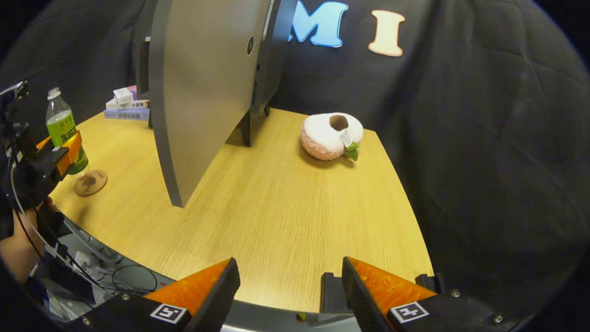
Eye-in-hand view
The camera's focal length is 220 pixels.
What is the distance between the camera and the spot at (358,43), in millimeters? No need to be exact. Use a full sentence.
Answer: Seen from the camera, the spot at (358,43) lies at a depth of 755 mm.
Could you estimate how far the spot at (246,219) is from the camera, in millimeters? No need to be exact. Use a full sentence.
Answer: The z-distance from the camera to the spot at (246,219) is 358 mm.
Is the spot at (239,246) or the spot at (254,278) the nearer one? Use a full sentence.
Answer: For the spot at (239,246) versus the spot at (254,278), closer to the camera is the spot at (254,278).
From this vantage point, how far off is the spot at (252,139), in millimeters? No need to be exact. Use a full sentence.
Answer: The depth at the spot at (252,139) is 582 mm.
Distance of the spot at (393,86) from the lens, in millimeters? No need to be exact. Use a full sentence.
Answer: The depth at the spot at (393,86) is 826 mm.
